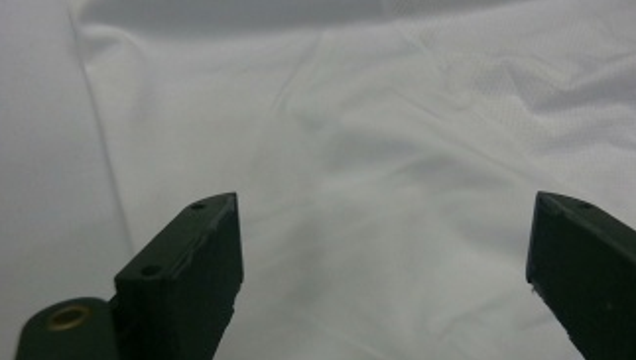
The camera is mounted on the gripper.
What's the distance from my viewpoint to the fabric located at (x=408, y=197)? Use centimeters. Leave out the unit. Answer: 17.3
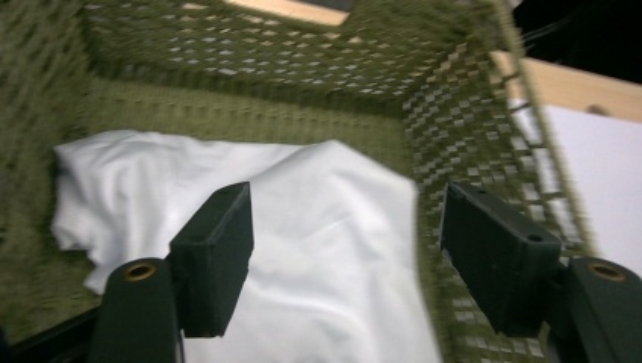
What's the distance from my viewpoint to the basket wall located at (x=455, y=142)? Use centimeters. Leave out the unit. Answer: 24.0
